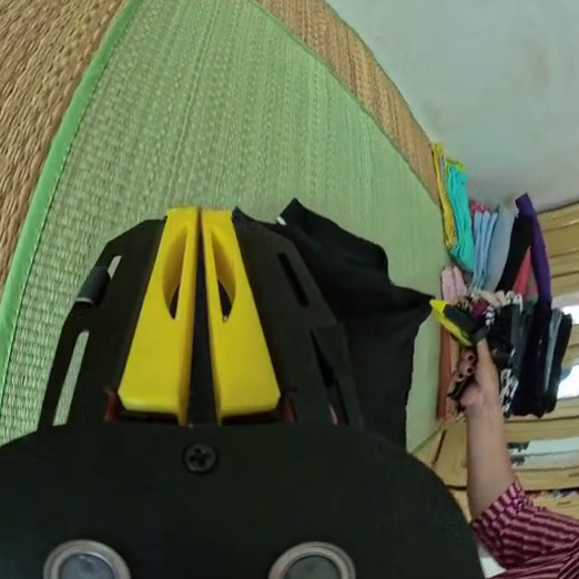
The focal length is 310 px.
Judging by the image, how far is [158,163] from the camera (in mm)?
181

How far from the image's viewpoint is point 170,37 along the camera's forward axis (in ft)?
0.606

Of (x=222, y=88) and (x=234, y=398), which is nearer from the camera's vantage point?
(x=234, y=398)

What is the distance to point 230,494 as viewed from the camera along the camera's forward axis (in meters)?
0.049

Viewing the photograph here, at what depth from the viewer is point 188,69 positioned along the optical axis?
0.653ft

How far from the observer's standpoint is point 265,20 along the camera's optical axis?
0.282 meters

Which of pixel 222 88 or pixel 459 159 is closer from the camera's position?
pixel 222 88

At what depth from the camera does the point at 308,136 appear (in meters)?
0.330

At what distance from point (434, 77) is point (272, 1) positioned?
51.3 cm

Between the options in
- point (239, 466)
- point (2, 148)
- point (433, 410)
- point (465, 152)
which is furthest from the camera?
point (465, 152)

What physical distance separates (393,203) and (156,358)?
53.0cm

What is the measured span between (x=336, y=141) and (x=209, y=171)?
23.1 centimetres

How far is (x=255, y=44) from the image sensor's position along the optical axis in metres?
0.268

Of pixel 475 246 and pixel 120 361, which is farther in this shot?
pixel 475 246

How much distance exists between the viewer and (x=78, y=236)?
14.0cm

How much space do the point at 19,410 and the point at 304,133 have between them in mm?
356

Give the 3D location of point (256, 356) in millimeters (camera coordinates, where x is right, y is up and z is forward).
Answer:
(-7, -16, 75)

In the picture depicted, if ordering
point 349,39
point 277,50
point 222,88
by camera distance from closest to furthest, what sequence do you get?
point 222,88 < point 277,50 < point 349,39

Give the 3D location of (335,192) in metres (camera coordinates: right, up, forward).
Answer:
(0.059, 0.114, 0.367)

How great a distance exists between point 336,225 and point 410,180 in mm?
394

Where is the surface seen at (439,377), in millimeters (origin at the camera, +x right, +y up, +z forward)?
(365, -217, 718)

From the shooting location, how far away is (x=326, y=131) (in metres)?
0.362

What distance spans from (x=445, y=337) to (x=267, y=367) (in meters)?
0.766
